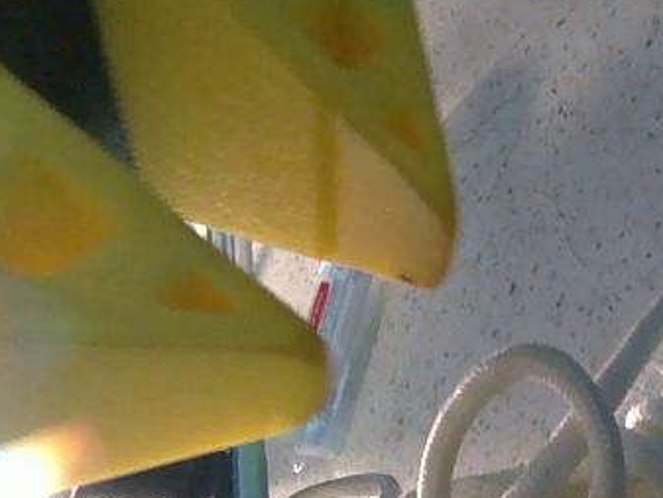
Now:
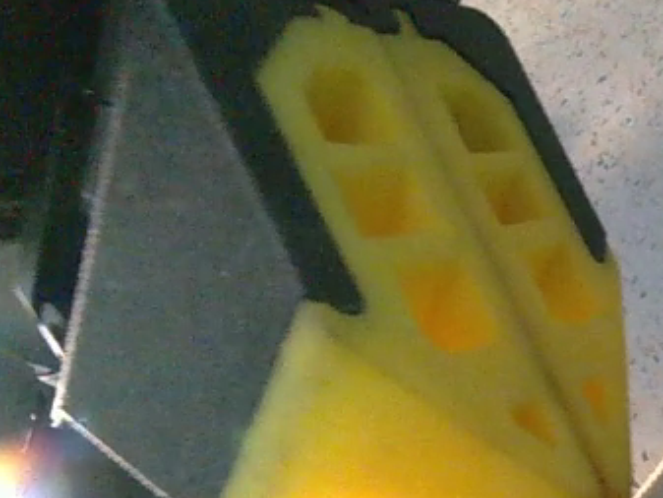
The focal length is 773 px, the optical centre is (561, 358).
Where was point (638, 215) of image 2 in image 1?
[592, 164]
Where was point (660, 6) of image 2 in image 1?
out of view
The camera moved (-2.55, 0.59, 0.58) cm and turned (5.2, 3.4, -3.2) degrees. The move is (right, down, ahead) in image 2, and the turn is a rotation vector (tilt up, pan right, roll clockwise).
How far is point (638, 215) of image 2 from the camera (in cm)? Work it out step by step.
Match in image 1: (592, 164)
Lens distortion: small
Without the rotation = (592, 164) rotated by (-5.2, -3.4, 3.2) degrees = (555, 238)
Parallax in x = 555 - 638 = -83 px
Pixels from centre = 555 - 561 = -6 px
Depth = (focal length * move right - pixels from centre * move ahead) / parallax = (773 * (-2.55) - (-6) * 0.58) / (-83) = (-1971.15 - (-3.48)) / (-83) = -1967.67 / (-83) = 23.7 cm
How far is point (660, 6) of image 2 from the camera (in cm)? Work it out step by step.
Match in image 1: out of view, so can't triangulate
Depth by eye: about 26.3 cm
